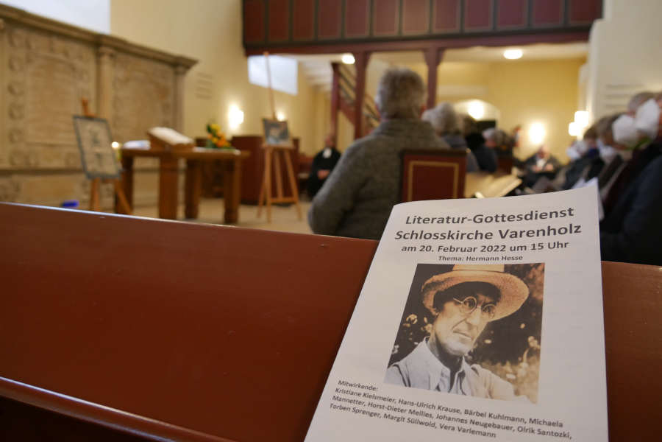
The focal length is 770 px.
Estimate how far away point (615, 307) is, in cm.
138.1
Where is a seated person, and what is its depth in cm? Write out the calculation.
Position in the image: (374, 163)
Edges: (336, 235), (420, 77)
Apparent size = √((420 − 336)² + (235 − 77)²) = 179 px
Real size ≈ 76.9 cm
Distance = focal length × real size ÷ apparent size = 770 × 76.9 ÷ 179 = 330.8 cm
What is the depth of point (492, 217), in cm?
142.8
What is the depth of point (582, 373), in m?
1.266
